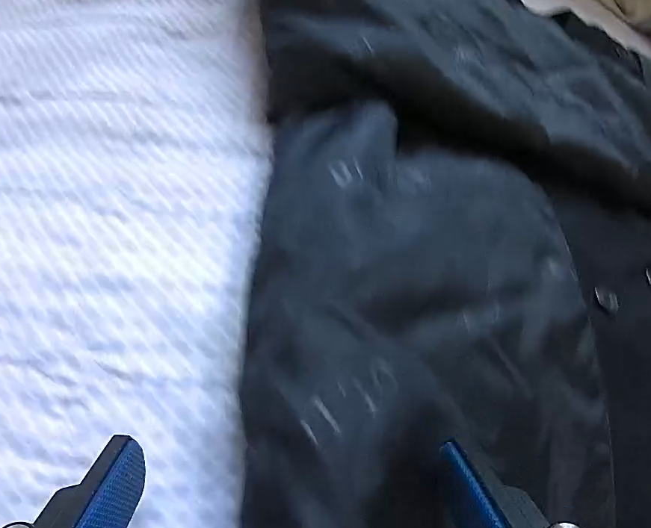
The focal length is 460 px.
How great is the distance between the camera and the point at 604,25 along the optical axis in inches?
20.64

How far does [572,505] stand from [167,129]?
0.724 ft

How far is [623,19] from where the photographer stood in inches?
24.54

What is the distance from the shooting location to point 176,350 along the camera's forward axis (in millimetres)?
143

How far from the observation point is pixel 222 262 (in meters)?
0.17

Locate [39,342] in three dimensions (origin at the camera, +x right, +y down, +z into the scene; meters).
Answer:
(-0.093, 0.024, 0.128)

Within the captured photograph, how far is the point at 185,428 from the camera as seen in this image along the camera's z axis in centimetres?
13.1

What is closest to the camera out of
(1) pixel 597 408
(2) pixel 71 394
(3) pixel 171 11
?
(2) pixel 71 394

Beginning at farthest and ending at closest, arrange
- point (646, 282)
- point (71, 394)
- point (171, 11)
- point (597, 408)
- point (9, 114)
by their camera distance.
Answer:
point (171, 11) > point (646, 282) > point (9, 114) > point (597, 408) > point (71, 394)

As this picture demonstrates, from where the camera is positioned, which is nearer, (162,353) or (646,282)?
(162,353)

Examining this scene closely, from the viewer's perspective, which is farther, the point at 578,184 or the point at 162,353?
the point at 578,184

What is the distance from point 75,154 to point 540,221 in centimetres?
20.3

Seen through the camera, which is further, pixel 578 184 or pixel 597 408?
pixel 578 184

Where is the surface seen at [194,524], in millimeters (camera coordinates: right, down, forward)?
(-38, 76, 115)

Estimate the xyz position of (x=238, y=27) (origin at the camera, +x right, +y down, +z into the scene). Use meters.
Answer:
(-0.048, -0.144, 0.247)

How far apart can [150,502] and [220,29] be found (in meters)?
0.25

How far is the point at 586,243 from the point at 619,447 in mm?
99

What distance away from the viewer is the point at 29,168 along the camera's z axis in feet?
0.53

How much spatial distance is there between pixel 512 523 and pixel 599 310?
0.14 m

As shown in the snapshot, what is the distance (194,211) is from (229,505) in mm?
109

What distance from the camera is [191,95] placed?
207mm

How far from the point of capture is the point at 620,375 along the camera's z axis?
6.53 inches

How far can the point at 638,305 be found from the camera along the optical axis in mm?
194
